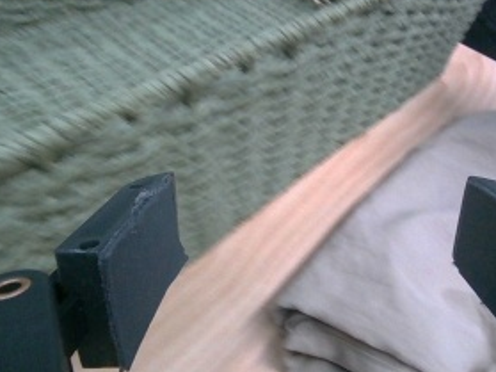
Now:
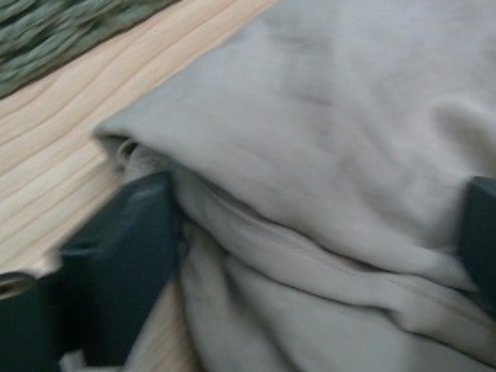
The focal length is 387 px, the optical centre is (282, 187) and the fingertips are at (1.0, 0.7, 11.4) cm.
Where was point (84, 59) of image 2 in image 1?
[229, 236]
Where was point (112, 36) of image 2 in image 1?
[243, 220]
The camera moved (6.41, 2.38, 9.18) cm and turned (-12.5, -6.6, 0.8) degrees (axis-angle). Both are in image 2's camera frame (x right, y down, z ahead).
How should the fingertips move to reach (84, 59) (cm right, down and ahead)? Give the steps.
In image 1: (229, 236)
Lens distortion: small
Corrected for the turn = (229, 236) rotated by (12.5, 6.6, -0.8) degrees = (274, 151)
Disparity in x = 274 − 84 = 190 px
Pixels from centre = 274 − 282 = -8 px
Depth = (focal length × move right − pixels from centre × move ahead) / disparity = (387 × 6.41 − (-8) × 9.18) / 190 = (2480.67 − (-73.44)) / 190 = 2554.11 / 190 = 13.4 cm
Right of the camera = (x − centre x) × depth / focal length = (84 − 282) × 13.4 / 387 = -6.9 cm
Down from the camera = (y − centre y) × depth / focal length = (59 − 187) × 13.4 / 387 = -4.4 cm
From the fingertips = (right, down, depth) − fingertips = (-6.9, -4.4, 13.4) − (1.0, 0.7, 11.4) = (-7.9, -5.1, 2.0) cm
Between the fingers? no
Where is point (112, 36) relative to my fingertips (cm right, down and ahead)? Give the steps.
In image 1: (243, 220)
Lens distortion: small
Corrected for the turn = (243, 220) rotated by (12.5, 6.6, -0.8) degrees = (288, 135)
Disparity in x = 288 − 112 = 176 px
Pixels from centre = 288 − 282 = 6 px
Depth = (focal length × move right − pixels from centre × move ahead) / disparity = (387 × 6.41 − 6 × 9.18) / 176 = (2480.67 − 55.08) / 176 = 2425.59 / 176 = 13.8 cm
Right of the camera = (x − centre x) × depth / focal length = (112 − 282) × 13.8 / 387 = -6.1 cm
Down from the camera = (y − centre y) × depth / focal length = (36 − 187) × 13.8 / 387 = -5.4 cm
From the fingertips = (right, down, depth) − fingertips = (-6.1, -5.4, 13.8) − (1.0, 0.7, 11.4) = (-7.1, -6.1, 2.4) cm
Between the fingers? no
